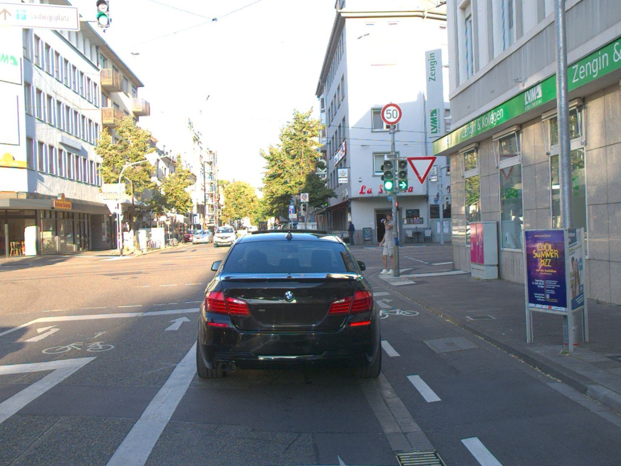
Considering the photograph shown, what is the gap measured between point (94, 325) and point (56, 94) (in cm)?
3557

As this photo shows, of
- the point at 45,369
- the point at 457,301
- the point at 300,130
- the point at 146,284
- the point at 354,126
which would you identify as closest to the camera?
the point at 45,369

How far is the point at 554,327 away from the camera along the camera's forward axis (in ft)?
27.5

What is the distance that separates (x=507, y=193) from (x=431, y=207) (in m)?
32.8

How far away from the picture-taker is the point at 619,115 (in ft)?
32.1

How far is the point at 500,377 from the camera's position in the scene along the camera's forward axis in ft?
20.6

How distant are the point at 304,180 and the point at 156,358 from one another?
42.6 meters

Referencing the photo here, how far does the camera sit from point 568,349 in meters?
6.81

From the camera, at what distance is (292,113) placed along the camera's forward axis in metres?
49.6

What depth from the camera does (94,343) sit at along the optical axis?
8.66m

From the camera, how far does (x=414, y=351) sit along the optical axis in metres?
7.81

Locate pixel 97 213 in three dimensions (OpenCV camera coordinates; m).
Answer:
(-16.10, -1.41, 48.21)

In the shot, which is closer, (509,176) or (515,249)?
(515,249)

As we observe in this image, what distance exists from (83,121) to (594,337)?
46.5 meters

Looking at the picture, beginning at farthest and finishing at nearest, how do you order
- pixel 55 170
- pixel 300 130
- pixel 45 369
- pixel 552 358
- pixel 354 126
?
pixel 300 130
pixel 354 126
pixel 55 170
pixel 45 369
pixel 552 358

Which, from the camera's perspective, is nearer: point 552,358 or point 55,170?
point 552,358

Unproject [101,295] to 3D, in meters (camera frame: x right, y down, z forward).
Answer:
(-4.81, 1.37, 14.68)

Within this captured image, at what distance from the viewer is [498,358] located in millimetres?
7124

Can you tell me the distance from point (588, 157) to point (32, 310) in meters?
10.6

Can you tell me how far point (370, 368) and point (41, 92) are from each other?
3851 cm

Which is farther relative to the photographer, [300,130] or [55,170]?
[300,130]

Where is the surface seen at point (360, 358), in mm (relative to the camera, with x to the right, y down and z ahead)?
(443, 1064, 5714)

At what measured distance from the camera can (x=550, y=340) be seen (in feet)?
24.6
